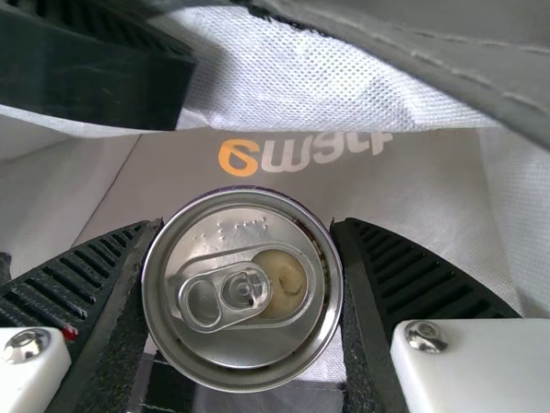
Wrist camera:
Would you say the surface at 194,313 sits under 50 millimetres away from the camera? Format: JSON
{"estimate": false}
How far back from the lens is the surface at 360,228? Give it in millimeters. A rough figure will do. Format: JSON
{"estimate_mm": 111}
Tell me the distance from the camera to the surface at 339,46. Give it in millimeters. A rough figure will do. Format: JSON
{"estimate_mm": 91}
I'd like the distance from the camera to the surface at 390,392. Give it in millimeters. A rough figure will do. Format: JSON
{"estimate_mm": 60}
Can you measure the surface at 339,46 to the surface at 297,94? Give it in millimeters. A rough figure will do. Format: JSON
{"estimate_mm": 17}
